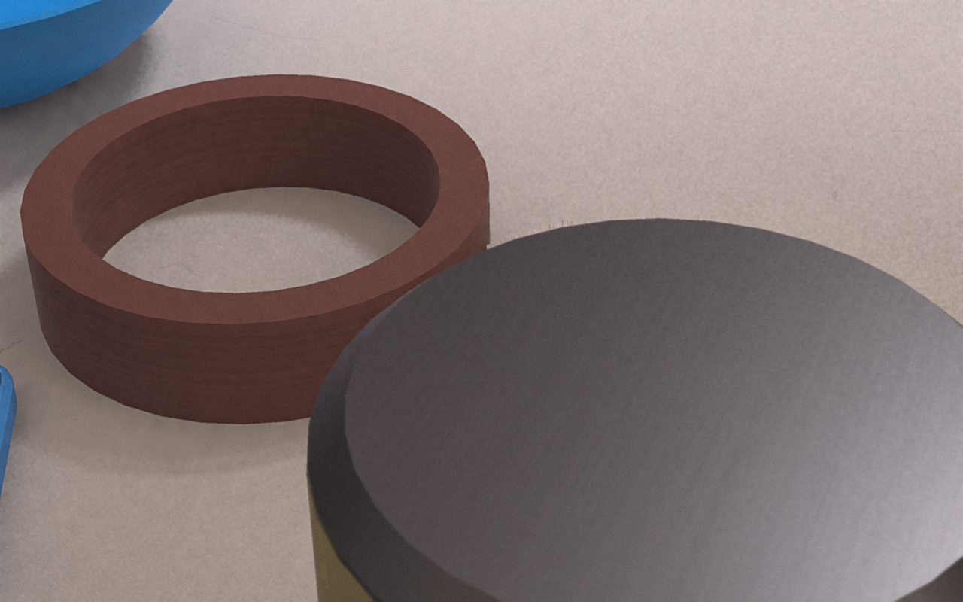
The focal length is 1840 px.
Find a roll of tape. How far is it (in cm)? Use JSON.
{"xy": [229, 153], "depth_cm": 41.7}
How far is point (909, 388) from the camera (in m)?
0.184
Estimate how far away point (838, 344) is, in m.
0.190
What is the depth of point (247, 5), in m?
0.500
